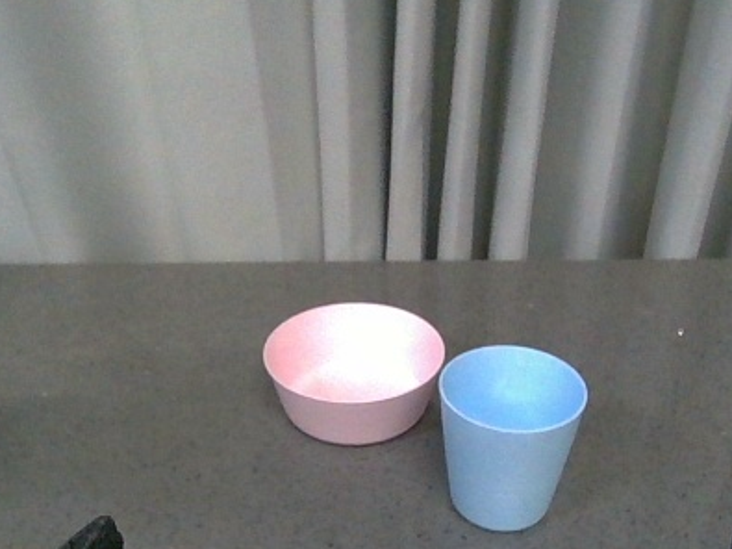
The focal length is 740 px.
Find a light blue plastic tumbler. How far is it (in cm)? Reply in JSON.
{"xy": [514, 401], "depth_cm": 42.8}
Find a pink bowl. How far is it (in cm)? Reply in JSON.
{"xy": [353, 368], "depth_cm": 54.1}
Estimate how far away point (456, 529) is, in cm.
41.6
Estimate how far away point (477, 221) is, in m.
0.698
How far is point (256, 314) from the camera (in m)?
0.628
